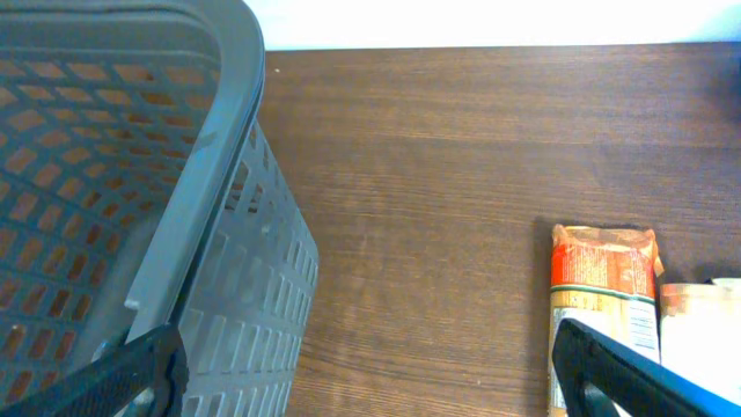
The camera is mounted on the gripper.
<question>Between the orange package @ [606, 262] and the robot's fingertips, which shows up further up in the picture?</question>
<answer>The orange package @ [606, 262]</answer>
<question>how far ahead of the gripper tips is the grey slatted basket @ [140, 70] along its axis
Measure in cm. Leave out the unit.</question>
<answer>17.4</answer>
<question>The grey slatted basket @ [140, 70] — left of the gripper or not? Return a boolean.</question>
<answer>True</answer>
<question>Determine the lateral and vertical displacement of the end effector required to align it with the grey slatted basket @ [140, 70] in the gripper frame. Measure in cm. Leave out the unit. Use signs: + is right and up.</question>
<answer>-14.3, 4.8</answer>
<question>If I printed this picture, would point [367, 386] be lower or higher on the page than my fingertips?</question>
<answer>Lower</answer>
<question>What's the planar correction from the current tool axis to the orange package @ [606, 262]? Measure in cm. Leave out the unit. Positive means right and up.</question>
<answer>21.2, -11.9</answer>
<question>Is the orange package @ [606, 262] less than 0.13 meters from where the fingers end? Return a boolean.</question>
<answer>False</answer>
